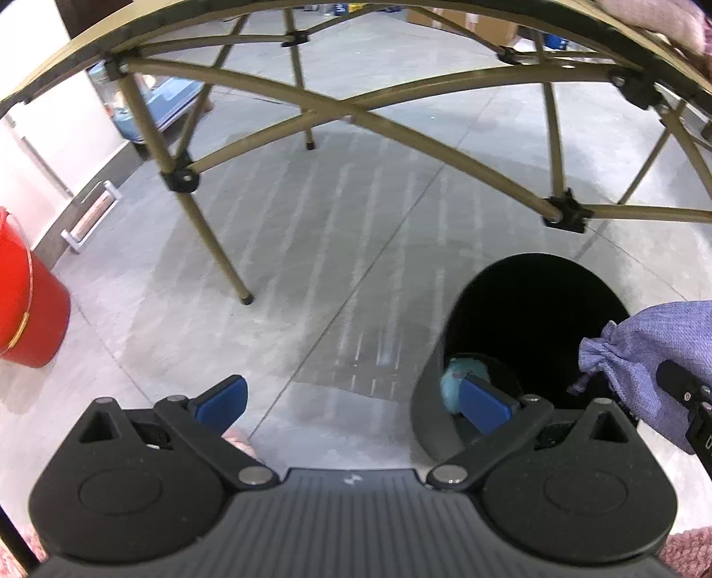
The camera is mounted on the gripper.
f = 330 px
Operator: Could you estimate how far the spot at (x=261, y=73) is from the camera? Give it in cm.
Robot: about 100.8 cm
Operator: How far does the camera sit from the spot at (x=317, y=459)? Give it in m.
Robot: about 0.462 m
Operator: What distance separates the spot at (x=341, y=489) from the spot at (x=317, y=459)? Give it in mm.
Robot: about 461 mm
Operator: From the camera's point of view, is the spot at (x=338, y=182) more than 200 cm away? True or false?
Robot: false
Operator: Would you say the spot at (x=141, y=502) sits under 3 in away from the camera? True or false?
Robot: true
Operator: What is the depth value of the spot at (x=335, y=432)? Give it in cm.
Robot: about 47.9 cm
